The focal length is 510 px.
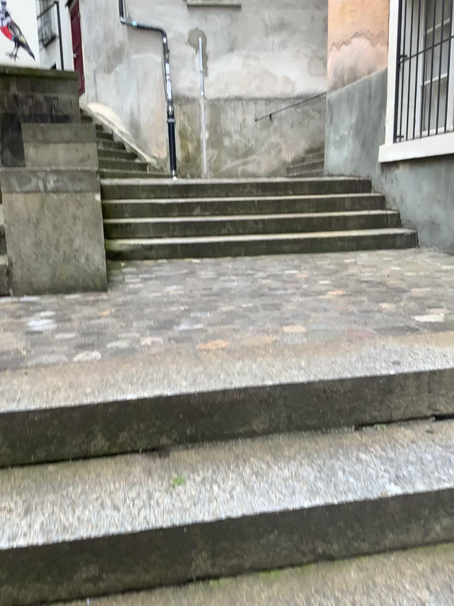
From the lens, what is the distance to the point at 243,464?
1377mm

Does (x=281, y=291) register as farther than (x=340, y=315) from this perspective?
Yes

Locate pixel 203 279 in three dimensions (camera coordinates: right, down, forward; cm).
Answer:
(-15, -11, 326)

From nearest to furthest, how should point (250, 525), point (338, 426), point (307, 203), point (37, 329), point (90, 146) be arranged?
point (250, 525) < point (338, 426) < point (37, 329) < point (90, 146) < point (307, 203)

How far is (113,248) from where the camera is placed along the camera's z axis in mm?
4145

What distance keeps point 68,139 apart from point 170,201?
1320mm

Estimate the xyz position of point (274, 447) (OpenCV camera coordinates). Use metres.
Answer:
(0.14, 0.43, 1.44)

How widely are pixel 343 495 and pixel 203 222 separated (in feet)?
11.7

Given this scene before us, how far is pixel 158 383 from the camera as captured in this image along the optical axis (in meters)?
1.51

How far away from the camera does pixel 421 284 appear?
2934 millimetres

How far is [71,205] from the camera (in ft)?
8.79

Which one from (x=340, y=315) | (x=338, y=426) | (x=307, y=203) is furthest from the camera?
(x=307, y=203)

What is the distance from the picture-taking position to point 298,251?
4.28 metres

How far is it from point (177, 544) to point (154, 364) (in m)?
0.64

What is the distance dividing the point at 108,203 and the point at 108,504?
381cm

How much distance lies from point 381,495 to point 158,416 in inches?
23.9

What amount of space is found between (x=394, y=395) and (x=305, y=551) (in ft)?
1.80

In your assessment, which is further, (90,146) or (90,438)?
(90,146)

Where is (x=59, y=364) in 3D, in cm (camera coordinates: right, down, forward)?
(-56, 23, 169)

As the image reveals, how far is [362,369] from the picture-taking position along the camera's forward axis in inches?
61.7

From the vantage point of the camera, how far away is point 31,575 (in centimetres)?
109

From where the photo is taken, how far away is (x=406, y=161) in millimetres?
4426

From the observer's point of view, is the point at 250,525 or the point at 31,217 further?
the point at 31,217
